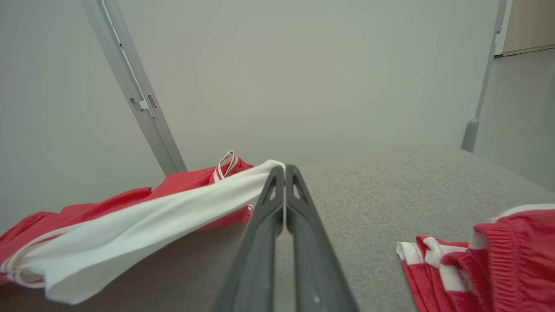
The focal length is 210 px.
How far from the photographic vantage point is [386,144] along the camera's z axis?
0.683m

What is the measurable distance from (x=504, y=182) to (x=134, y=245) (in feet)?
1.280

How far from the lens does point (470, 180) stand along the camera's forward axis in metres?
0.270

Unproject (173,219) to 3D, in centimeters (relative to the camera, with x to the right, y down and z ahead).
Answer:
(-5.2, 3.3, 10.9)

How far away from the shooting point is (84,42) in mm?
494

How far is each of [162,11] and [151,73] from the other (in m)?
0.145

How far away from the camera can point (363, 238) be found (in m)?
0.215

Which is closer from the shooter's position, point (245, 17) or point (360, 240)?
point (360, 240)

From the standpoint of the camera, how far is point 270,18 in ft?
1.665

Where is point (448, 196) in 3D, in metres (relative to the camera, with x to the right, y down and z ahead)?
(0.207, 0.049, 0.250)

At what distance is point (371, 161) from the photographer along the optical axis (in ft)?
1.152

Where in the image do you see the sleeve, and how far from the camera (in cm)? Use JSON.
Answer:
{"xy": [151, 230], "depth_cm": 10.9}

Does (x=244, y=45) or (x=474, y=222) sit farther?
(x=244, y=45)

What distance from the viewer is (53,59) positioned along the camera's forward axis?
0.502 metres

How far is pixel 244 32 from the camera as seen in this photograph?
0.516m

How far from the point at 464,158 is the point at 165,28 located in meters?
0.651

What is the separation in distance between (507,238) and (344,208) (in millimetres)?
145

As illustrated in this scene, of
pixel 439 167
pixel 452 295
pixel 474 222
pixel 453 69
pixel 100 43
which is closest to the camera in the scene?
pixel 452 295
